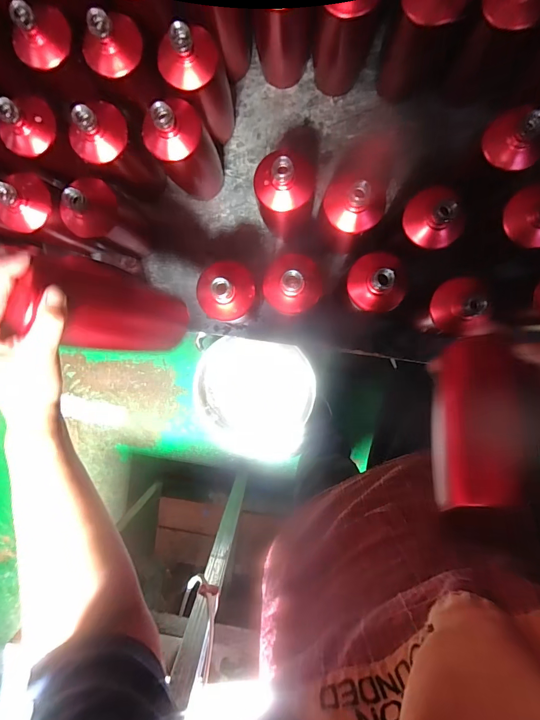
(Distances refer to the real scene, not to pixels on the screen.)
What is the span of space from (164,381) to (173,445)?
220 millimetres

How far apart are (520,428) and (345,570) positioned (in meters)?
0.237

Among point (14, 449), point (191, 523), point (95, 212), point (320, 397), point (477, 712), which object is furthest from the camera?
point (191, 523)

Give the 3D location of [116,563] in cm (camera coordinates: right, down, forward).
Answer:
(-13.4, 17.7, 32.3)

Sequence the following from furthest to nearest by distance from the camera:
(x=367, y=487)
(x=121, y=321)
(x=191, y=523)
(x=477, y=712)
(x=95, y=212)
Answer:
(x=191, y=523) > (x=367, y=487) > (x=95, y=212) > (x=121, y=321) > (x=477, y=712)

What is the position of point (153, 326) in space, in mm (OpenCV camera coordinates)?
(-140, -40, 446)

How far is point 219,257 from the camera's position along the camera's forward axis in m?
0.665

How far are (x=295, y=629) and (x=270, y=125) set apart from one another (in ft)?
2.352

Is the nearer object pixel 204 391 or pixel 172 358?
pixel 204 391

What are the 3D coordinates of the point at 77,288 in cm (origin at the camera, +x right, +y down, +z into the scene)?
(-19.5, -7.2, 37.7)

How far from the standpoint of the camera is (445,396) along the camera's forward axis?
13.49 inches

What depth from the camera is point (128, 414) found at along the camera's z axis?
126.2 centimetres

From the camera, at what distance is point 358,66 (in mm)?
607

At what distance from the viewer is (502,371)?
325 millimetres

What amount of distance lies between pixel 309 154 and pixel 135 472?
3.653 ft

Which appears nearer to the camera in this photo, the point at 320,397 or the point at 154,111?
the point at 154,111

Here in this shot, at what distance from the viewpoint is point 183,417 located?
48.92 inches

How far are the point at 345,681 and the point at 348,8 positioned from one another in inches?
26.56

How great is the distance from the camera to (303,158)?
63.2 centimetres

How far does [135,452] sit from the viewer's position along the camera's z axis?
127.4 centimetres

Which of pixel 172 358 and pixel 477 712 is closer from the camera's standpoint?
pixel 477 712

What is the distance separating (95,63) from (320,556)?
68.6 cm

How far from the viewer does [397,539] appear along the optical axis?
1.379 ft
